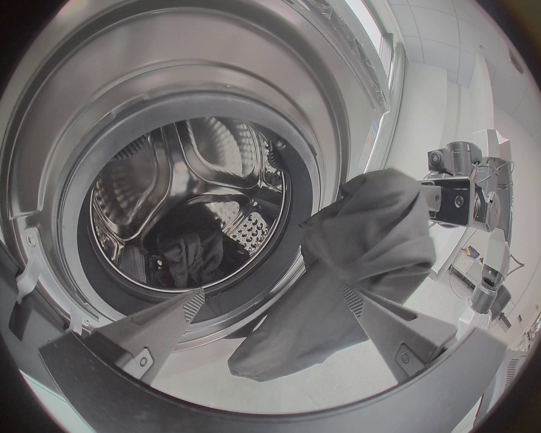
### What depth would a depth sensor at the camera report for the spot at pixel (220, 318)?
around 21.6 cm

### From the spot at pixel (248, 114), how far is the spot at pixel (255, 267)?
around 28.4 cm

### Tell me how far into the scene the spot at pixel (195, 101) sits, measured from the camera.
around 6.8 cm

### For the log: distance between the spot at pixel (219, 103) and the spot at pixel (220, 318)?
around 29.0 cm

### The spot at pixel (217, 154) is how far from the camera?
around 36.2 cm

### How far is the spot at pixel (195, 101) away from the spot at pixel (171, 240)?
around 28.5 cm

### Could you estimate how far the spot at pixel (248, 114) is from the camera?
around 9.2 cm

